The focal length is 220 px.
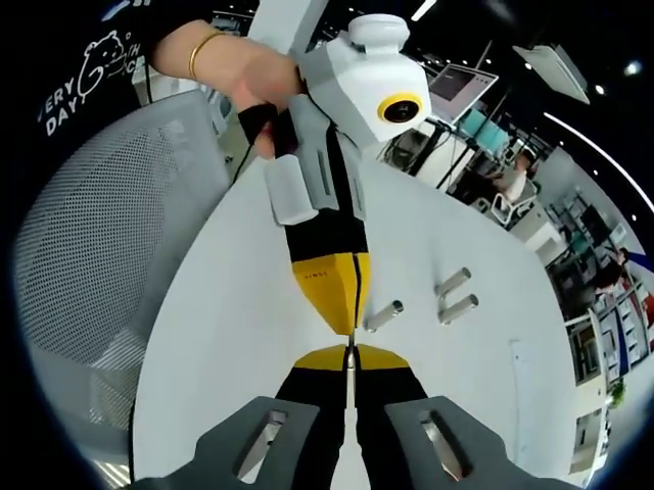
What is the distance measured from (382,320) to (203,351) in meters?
0.184

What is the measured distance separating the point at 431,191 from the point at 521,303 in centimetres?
40.0

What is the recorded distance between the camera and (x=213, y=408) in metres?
0.131

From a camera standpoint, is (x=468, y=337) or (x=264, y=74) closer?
(x=264, y=74)

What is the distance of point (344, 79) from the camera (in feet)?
0.263

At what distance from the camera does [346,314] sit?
0.104m

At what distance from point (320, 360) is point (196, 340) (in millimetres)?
155

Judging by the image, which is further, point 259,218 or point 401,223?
point 401,223

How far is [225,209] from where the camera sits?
271mm

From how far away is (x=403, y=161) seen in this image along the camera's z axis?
2.254m

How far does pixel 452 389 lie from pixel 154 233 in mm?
419

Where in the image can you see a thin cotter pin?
(352,362)

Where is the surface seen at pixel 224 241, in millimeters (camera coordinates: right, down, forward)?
(-144, -10, 242)

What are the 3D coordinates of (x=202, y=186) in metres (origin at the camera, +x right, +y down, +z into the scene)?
(-0.189, -0.087, 0.246)

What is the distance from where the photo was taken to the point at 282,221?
0.313 ft

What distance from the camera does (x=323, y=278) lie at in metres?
0.100

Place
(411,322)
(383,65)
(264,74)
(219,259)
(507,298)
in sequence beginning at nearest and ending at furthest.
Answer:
(383,65), (264,74), (219,259), (411,322), (507,298)

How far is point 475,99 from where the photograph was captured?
1.371ft
